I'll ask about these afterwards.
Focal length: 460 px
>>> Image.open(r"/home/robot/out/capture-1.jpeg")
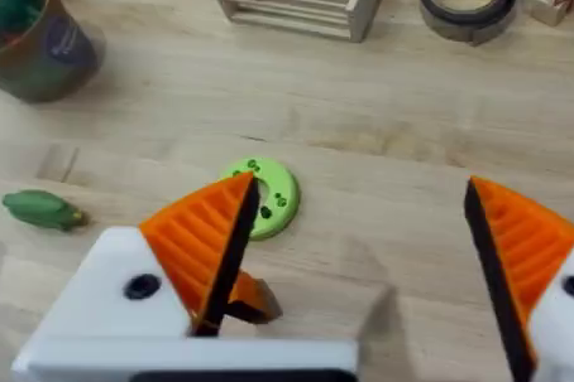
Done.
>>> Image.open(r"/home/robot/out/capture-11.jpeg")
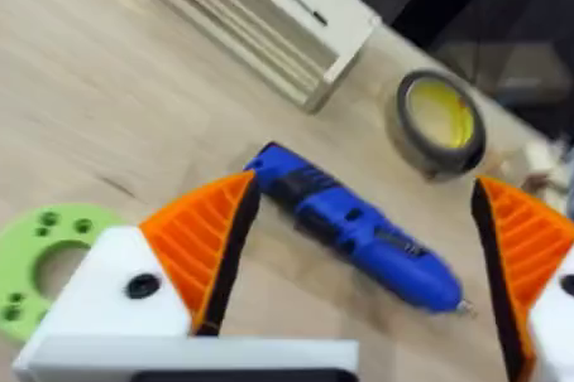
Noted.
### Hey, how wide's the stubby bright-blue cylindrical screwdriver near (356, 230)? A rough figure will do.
5 centimeters

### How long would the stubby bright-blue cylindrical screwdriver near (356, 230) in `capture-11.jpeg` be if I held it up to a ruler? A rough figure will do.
close to 21 centimeters

